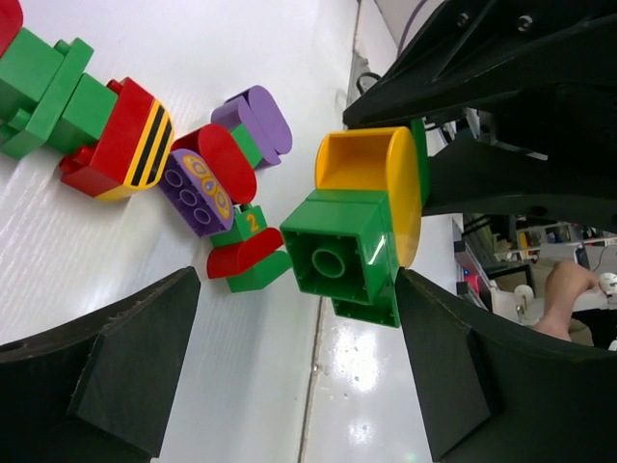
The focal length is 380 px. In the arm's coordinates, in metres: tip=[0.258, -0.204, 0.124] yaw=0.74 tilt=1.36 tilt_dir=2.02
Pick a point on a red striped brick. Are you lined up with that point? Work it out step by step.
Red striped brick: at (125, 145)
Where the gripper would land if lowered vertically: (295, 279)
Gap right in the image: about -0.033 m
Gap up in the image: about 0.083 m
Image right, in the arm's axes = (cos(yaw), sin(yaw)) = (cos(0.74), sin(0.74)) = (0.738, 0.674)
Image up, in the arm's axes = (-sin(yaw), cos(yaw)) = (-0.674, 0.738)
Move = gap right * image right + gap up * image up = -0.033 * (0.738, 0.674) + 0.083 * (-0.674, 0.738) = (-0.080, 0.039) m
Target = tip + move = (0.258, -0.204) + (-0.080, 0.039) = (0.178, -0.165) m
Distance to move = sqrt((-0.080)^2 + 0.039^2) = 0.089 m
Lined up (within 0.02 m)? 0.089 >= 0.02, so no
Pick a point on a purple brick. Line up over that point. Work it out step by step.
Purple brick: at (255, 121)
Where the gripper would land if lowered vertically: (295, 279)
Gap right in the image: about 0.067 m, ignoring height (the point only appears left of the landing spot because of the viewpoint)
Gap up in the image: about 0.156 m
Image right, in the arm's axes = (cos(yaw), sin(yaw)) = (cos(0.74), sin(0.74)) = (0.738, 0.674)
Image up, in the arm's axes = (-sin(yaw), cos(yaw)) = (-0.674, 0.738)
Move = gap right * image right + gap up * image up = 0.067 * (0.738, 0.674) + 0.156 * (-0.674, 0.738) = (-0.056, 0.160) m
Target = tip + move = (0.258, -0.204) + (-0.056, 0.160) = (0.202, -0.044) m
Distance to move = sqrt((-0.056)^2 + 0.160^2) = 0.170 m
Already lined up (within 0.02 m)? 0.170 >= 0.02, so no
